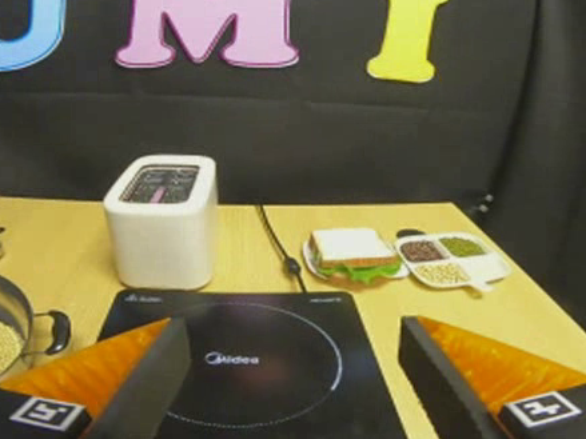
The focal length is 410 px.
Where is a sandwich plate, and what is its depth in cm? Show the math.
Pixel: (351, 251)
Edge pixels: (307, 256), (399, 256)
Span in pixels = 399 − 307 = 92 px
True span ≈ 12.2 cm
Distance = focal length × true span / span in pixels = 410 × 12.2 / 92 = 54.4 cm
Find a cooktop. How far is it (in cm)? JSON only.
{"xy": [263, 396], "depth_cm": 28.7}
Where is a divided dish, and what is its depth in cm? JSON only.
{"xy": [450, 259], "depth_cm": 56.4}
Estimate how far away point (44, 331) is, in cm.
38.9
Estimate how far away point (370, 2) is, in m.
0.691
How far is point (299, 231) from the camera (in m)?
0.668
